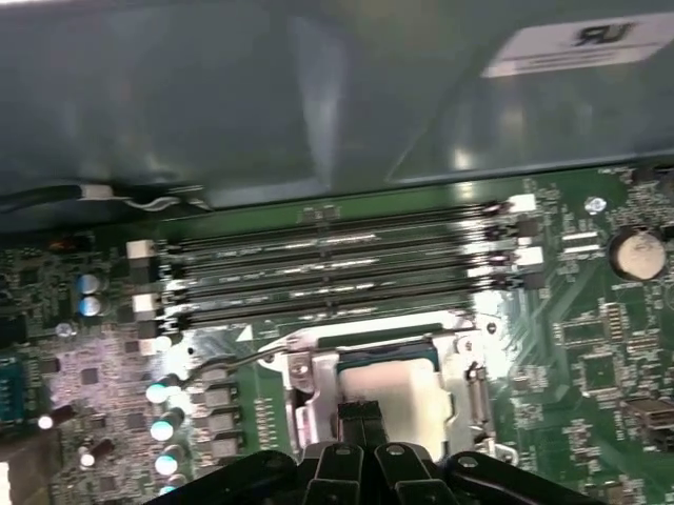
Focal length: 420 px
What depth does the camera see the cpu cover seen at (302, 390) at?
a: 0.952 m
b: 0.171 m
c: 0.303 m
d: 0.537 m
b
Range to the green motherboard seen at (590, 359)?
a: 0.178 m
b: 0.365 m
a
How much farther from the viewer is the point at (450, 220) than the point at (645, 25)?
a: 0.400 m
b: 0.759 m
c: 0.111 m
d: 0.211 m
c
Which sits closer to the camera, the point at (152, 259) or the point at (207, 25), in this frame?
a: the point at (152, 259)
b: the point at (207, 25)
b
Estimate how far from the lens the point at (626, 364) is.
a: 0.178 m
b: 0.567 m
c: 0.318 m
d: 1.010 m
a
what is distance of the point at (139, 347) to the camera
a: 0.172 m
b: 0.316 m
a
